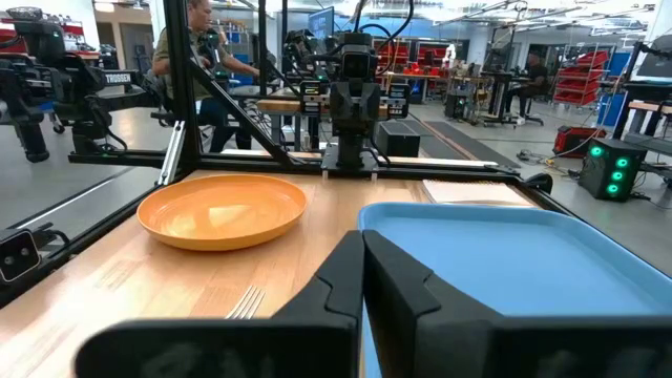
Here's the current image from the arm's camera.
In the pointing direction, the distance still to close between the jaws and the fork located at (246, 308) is 19 cm.
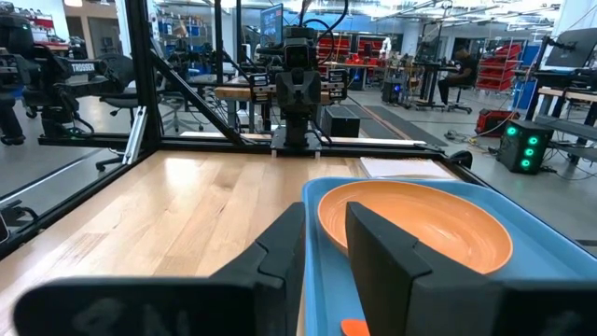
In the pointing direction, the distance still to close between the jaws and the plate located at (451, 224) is 29 cm.
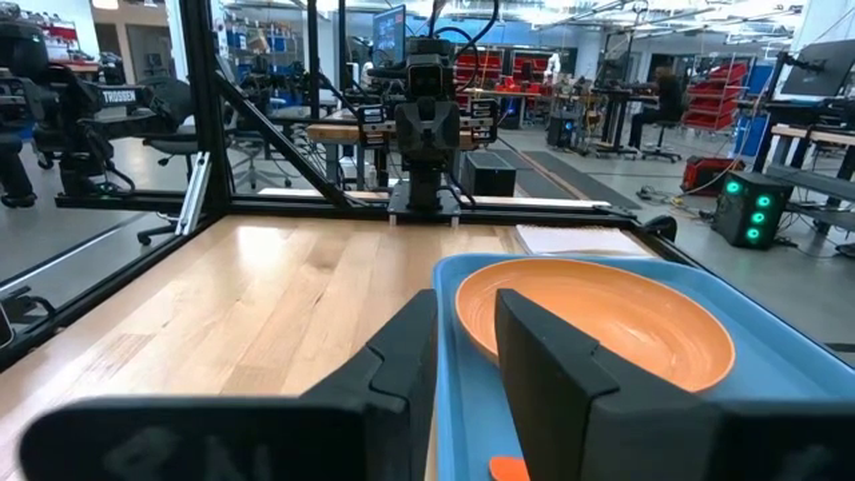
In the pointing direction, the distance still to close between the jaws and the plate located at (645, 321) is 29 cm.
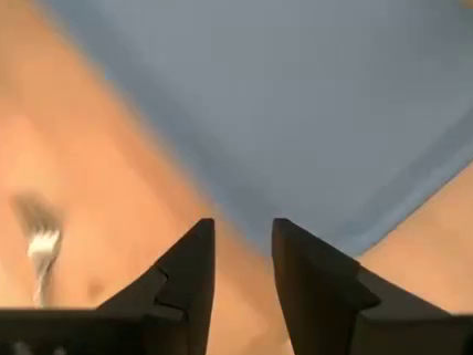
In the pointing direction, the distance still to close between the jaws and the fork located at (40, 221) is 17 cm.
